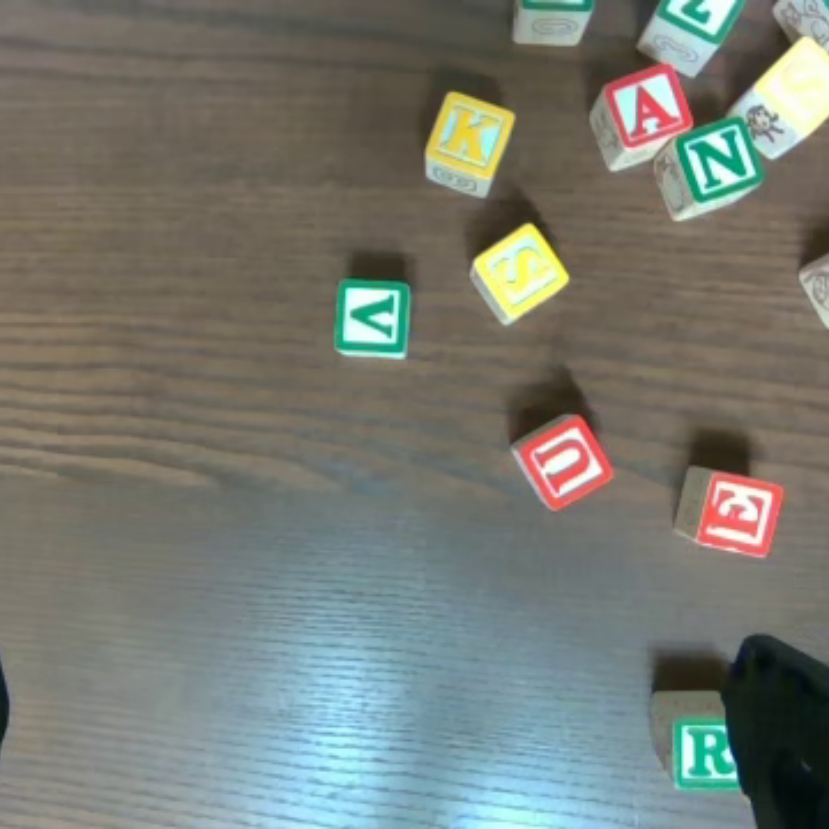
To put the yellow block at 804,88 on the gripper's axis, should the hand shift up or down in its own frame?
up
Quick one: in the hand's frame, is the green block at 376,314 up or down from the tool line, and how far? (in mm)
down 29 mm
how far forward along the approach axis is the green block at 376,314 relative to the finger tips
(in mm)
233 mm
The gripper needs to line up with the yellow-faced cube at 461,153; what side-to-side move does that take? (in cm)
right 4.4 cm
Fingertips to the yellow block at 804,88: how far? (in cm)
32.0 cm
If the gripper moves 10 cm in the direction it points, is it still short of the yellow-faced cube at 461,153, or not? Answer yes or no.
yes
